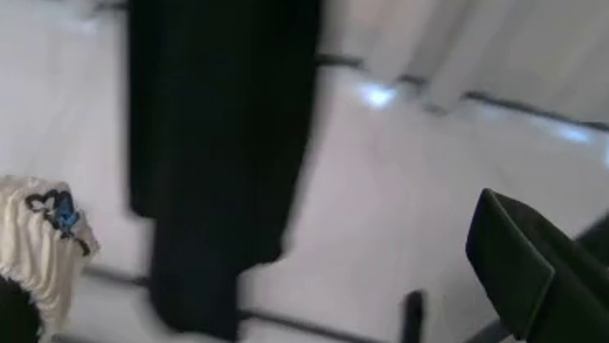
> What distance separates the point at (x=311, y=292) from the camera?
104.6 centimetres
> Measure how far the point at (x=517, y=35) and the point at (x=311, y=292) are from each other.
75.0 centimetres
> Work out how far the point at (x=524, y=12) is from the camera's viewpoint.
123.2 centimetres
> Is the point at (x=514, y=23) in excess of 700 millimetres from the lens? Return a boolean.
true
